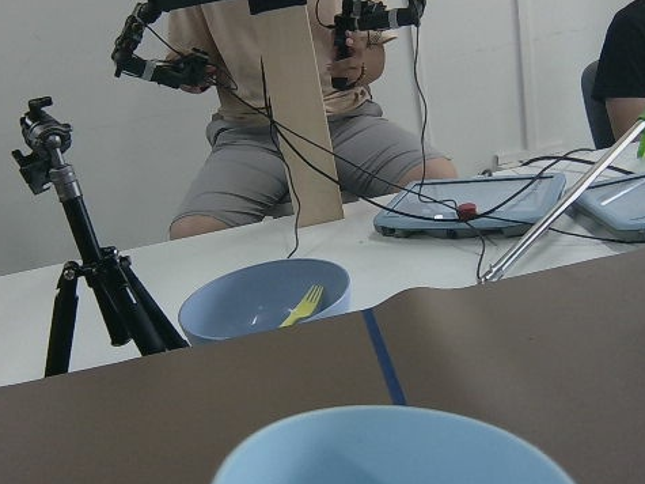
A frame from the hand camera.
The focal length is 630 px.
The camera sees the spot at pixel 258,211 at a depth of 143.7cm.
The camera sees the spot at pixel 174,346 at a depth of 70.6cm.
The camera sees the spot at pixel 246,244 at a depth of 117.0cm.
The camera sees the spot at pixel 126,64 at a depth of 125.7cm.
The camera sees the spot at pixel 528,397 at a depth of 44.7cm.
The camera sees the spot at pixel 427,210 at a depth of 107.3cm.
